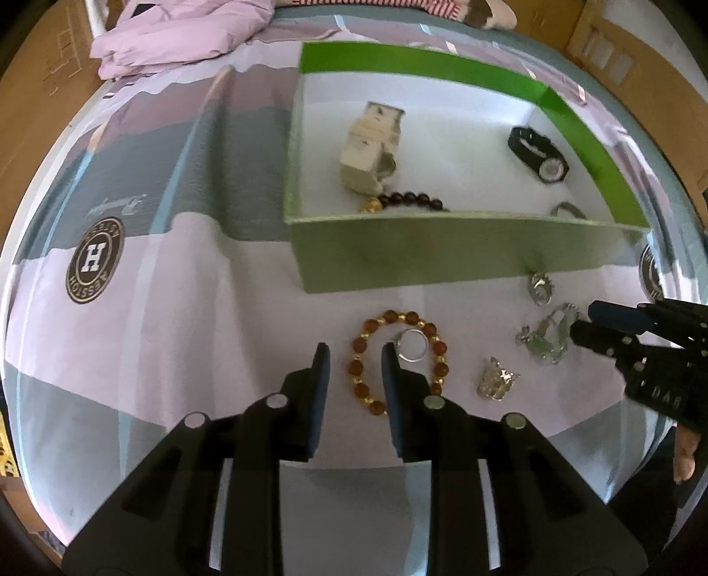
Report the depth value at the spot at (x=240, y=373). Answer in mm. Format: JSON -> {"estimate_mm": 126}
what is distance of the spot at (x=458, y=346) to the camera
Answer in mm. Format: JSON -> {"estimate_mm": 149}
Can the camera see the green box right now? Format: JSON -> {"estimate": true}
Locate a silver brooch with one point. Format: JSON -> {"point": [497, 383]}
What's farther from the viewpoint: the spot at (x=277, y=409) or the cream watch? Format: JSON -> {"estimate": "cream watch"}
